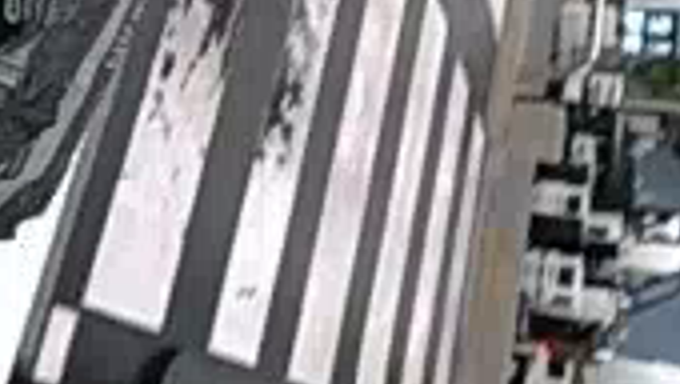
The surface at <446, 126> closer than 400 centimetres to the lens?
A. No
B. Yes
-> A
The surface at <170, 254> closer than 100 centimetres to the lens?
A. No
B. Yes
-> A
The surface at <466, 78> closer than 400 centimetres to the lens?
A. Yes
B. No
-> B
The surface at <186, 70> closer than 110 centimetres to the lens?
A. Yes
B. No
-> B
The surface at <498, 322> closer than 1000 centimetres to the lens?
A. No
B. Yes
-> B
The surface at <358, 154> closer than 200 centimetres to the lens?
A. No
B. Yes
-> A
